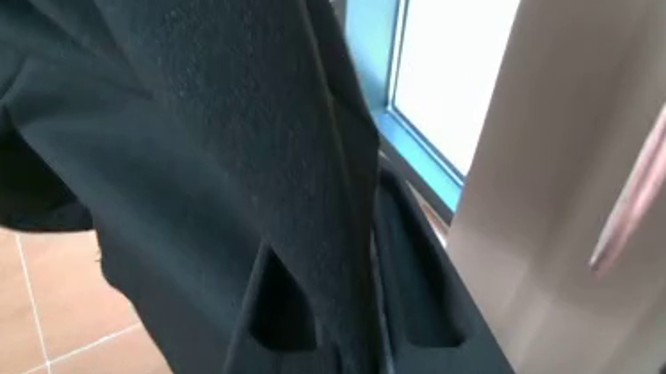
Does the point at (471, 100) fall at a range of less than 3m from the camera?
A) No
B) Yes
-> B) Yes
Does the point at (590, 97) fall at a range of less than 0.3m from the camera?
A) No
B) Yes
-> A) No
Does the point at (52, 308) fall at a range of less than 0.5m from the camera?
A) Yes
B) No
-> B) No
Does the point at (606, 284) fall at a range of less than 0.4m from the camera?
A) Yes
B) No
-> B) No
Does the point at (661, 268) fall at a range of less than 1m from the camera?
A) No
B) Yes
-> B) Yes
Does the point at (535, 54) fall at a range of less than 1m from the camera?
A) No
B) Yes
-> B) Yes
